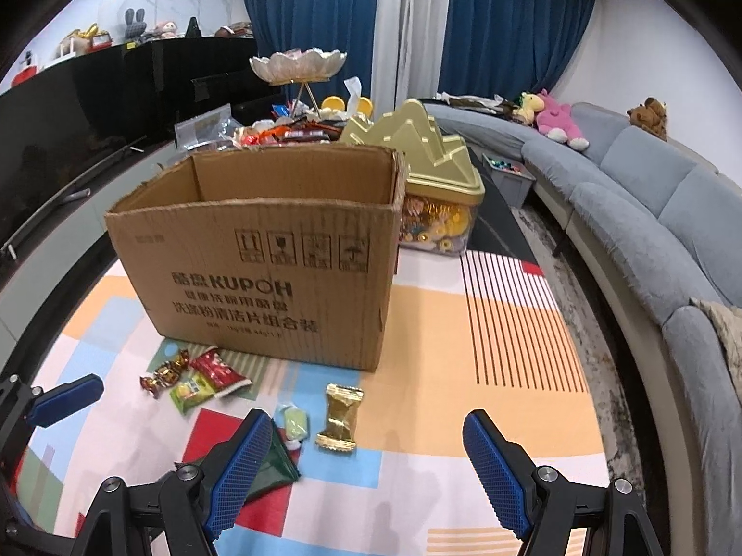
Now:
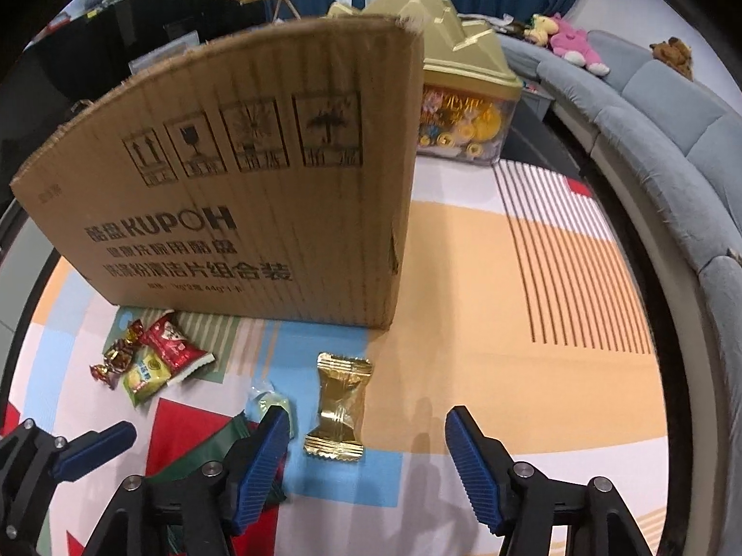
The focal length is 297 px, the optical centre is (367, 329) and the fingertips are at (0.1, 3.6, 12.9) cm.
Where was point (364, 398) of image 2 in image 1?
[357, 413]
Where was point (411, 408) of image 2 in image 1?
[389, 421]
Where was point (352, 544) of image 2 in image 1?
[345, 516]
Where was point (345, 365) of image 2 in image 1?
[345, 392]
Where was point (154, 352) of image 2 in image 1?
[200, 374]
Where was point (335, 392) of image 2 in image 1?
[338, 408]
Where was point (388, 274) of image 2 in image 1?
[377, 333]
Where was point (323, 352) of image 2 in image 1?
[330, 383]
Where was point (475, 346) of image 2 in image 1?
[435, 385]
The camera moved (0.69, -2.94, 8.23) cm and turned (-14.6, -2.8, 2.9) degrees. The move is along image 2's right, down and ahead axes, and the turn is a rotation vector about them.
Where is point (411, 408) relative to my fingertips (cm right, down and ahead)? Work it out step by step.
Match in image 1: (389, 421)
Lens distortion: small
Corrected for the turn = (389, 421) rotated by (14.6, 2.8, -2.9) degrees = (405, 341)
Shift in y = 341 - 408 = -67 px
Pixels from centre = 341 - 329 = 12 px
Depth = (focal length × move down - pixels from centre × move ahead) / shift = (297 × (-2.94) - 12 × 8.23) / (-67) = (-873.18 - 98.76) / (-67) = -971.94 / (-67) = 14.5 cm
Right of the camera = (x - centre x) × depth / focal length = (411 - 367) × 14.5 / 297 = 2.1 cm
Down from the camera = (y - centre y) × depth / focal length = (408 - 329) × 14.5 / 297 = 3.9 cm
Offset = (right, down, depth) - fingertips = (2.1, 3.9, 14.5) - (0.1, 3.6, 12.9) = (2.0, 0.3, 1.6) cm
Between the fingers? maybe
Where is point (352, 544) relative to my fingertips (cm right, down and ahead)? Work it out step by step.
Match in image 1: (345, 516)
Lens distortion: too large to triangulate
Depth ≈ 12.3 cm
Right of the camera ≈ -0.8 cm
Down from the camera ≈ 11.0 cm
Offset = (right, down, depth) - fingertips = (-0.8, 11.0, 12.3) - (0.1, 3.6, 12.9) = (-0.9, 7.4, -0.6) cm
Between the fingers? no
